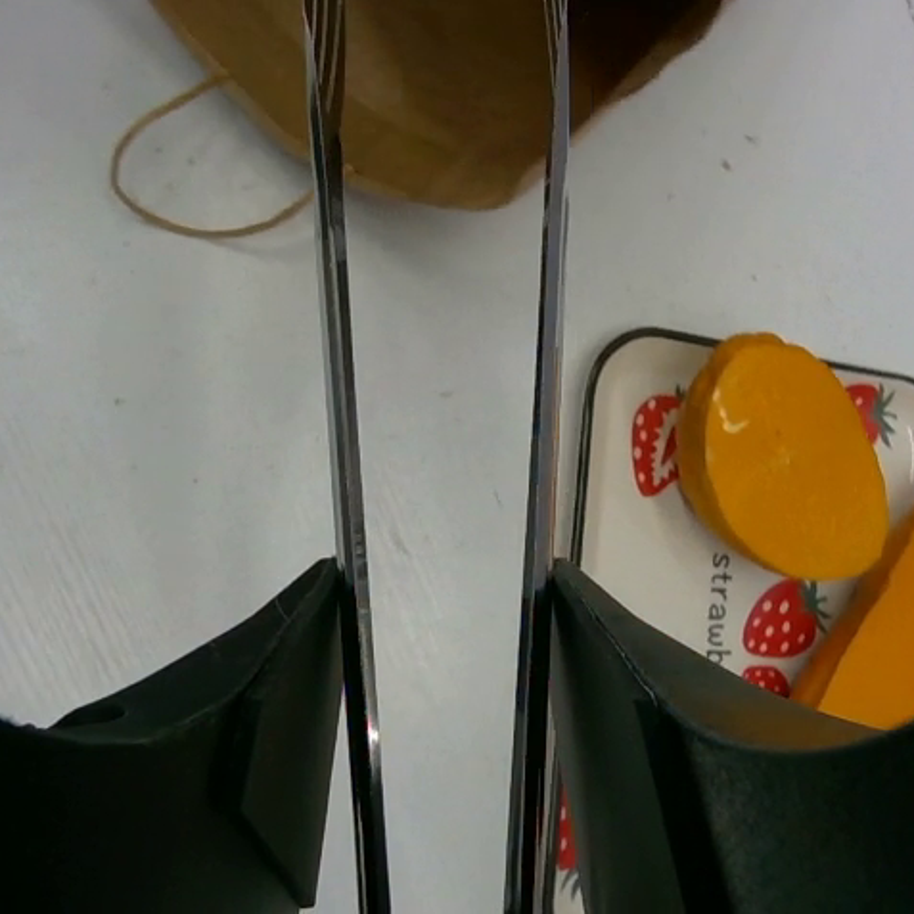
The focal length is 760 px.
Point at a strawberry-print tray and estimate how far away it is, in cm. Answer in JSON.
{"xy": [754, 621], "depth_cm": 44.5}
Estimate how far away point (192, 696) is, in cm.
8.2
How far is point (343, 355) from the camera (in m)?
0.38
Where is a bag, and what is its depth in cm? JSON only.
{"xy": [447, 100], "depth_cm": 37.0}
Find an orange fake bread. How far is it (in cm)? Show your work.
Pixel: (778, 468)
Edges: (688, 502), (860, 428)
Size in the image = √((860 - 688)² + (502 - 428)²) = 187 px
Physical size ≈ 9.5 cm
Depth = focal length · physical size / size in the image = 760 · 9.5 / 187 = 38.6 cm
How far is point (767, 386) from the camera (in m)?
0.37
